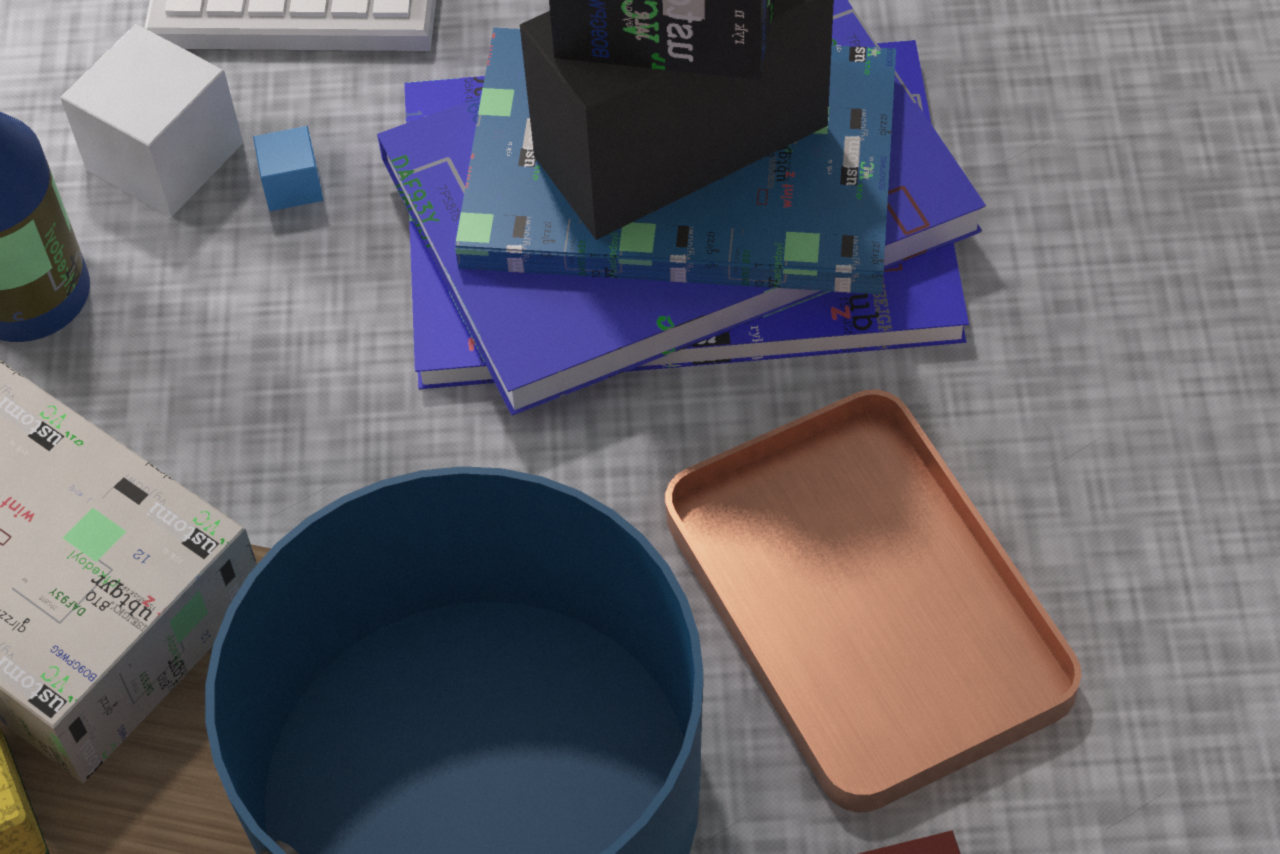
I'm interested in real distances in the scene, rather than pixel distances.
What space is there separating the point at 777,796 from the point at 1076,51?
39.0cm

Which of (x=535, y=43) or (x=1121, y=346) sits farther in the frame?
(x=1121, y=346)

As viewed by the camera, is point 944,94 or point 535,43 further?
point 944,94

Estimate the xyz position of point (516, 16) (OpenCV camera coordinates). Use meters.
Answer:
(-0.057, -0.189, 1.121)

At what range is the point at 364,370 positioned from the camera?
1017 millimetres

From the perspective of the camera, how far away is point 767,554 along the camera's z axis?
0.96 meters

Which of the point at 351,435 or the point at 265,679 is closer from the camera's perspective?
the point at 265,679

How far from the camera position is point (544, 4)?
1125mm

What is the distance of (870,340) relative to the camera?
3.314 ft

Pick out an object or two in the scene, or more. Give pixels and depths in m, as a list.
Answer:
- box (670, 118): 0.955 m
- block (288, 168): 1.046 m

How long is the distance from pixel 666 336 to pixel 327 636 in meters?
0.19

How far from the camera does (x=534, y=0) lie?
1.13 m

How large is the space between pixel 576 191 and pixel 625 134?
0.148ft

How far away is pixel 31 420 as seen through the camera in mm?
949

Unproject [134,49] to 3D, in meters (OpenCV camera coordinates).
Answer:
(-0.218, -0.163, 1.052)

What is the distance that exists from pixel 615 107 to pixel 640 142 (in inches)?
1.15

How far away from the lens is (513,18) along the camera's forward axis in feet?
3.68

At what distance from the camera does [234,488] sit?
0.99 meters
